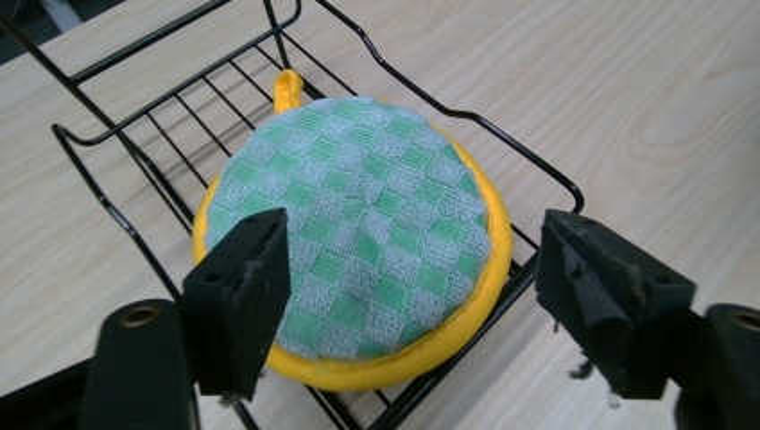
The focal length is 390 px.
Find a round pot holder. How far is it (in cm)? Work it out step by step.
Position in the image: (400, 232)
Opposite edges: (224, 166), (480, 325)
Span in the image = √((480 - 224)² + (325 - 166)²) = 301 px
Actual span ≈ 11.3 cm
Depth = focal length × actual span / span in the image = 390 × 11.3 / 301 = 14.6 cm
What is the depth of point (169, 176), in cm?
22.6
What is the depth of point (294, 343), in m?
0.127
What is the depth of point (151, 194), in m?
0.222
